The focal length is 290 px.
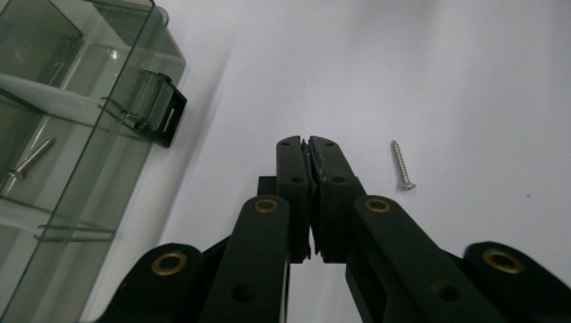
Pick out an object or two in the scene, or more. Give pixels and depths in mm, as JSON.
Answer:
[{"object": "small silver screw", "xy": [403, 164], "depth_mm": 138}]

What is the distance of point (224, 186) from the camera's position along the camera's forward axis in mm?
141

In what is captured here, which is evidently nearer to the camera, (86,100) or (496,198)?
(86,100)

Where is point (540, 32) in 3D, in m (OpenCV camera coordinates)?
(0.138, -0.070, 0.158)

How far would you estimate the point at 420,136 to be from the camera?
0.14 m

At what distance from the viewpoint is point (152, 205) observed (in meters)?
0.14

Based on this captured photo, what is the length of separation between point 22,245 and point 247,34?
153 mm

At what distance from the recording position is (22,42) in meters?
0.13

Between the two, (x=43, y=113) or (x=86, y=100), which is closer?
(x=86, y=100)

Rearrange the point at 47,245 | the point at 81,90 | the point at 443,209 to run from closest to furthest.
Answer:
the point at 47,245
the point at 443,209
the point at 81,90

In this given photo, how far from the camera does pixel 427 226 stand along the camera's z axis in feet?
0.43

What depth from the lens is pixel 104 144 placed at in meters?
0.11

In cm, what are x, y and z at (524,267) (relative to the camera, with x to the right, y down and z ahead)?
(4.6, 2.0, 5.6)

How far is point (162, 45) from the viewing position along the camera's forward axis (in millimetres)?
130

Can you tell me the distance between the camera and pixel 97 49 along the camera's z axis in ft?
0.54

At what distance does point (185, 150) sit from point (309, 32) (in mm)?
93

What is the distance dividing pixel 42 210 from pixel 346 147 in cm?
15.0

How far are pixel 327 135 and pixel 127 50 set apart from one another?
0.12 meters
